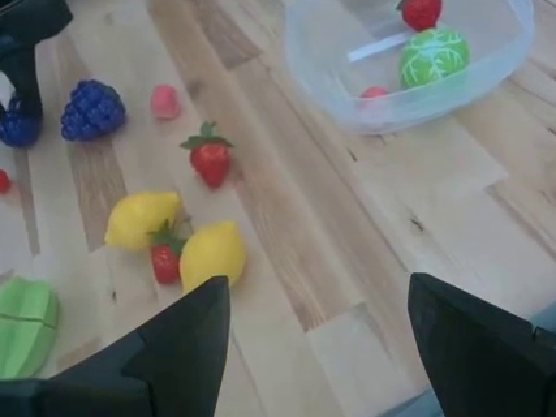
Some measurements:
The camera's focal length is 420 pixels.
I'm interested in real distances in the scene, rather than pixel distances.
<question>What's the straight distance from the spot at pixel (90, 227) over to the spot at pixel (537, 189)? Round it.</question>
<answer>14in</answer>
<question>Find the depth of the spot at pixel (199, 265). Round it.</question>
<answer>11in</answer>
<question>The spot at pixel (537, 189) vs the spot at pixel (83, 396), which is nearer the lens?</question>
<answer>the spot at pixel (83, 396)</answer>
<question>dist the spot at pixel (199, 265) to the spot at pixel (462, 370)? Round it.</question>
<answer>9in</answer>
